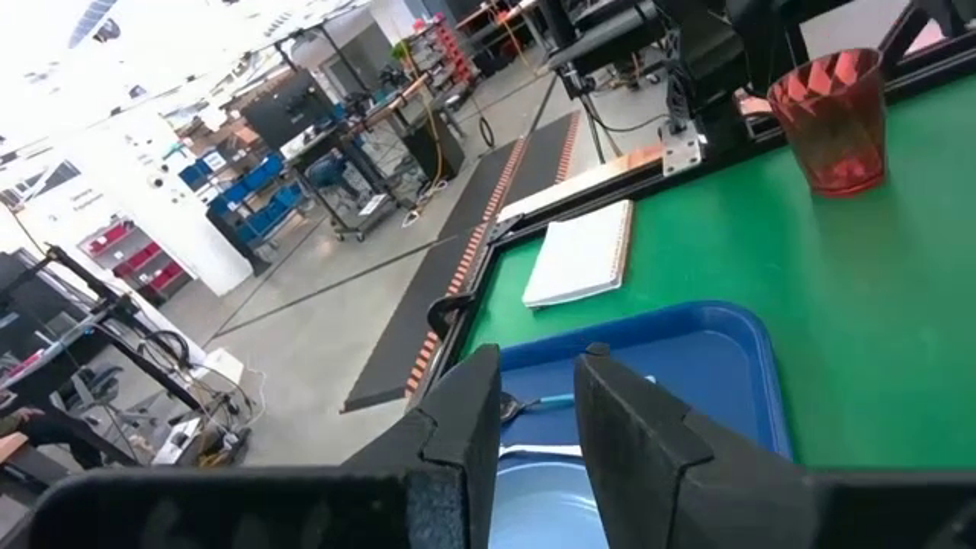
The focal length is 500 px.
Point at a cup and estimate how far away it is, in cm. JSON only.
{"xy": [833, 119], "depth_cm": 45.6}
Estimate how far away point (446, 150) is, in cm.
493.3
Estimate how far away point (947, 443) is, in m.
0.289
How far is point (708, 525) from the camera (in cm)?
5.3
